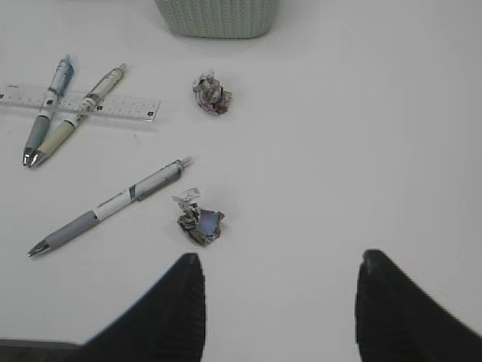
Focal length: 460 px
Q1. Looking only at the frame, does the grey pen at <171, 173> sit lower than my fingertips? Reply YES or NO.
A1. NO.

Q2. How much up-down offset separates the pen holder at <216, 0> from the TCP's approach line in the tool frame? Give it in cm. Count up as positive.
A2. +3.5

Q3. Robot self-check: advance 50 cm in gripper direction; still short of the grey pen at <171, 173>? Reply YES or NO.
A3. NO.

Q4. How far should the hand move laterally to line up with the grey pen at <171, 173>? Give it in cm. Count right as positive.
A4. -9.0

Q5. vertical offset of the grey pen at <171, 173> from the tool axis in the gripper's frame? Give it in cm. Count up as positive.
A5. -9.7

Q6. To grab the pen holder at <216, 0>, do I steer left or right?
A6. left

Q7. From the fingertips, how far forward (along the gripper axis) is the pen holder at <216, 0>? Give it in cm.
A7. 40.7

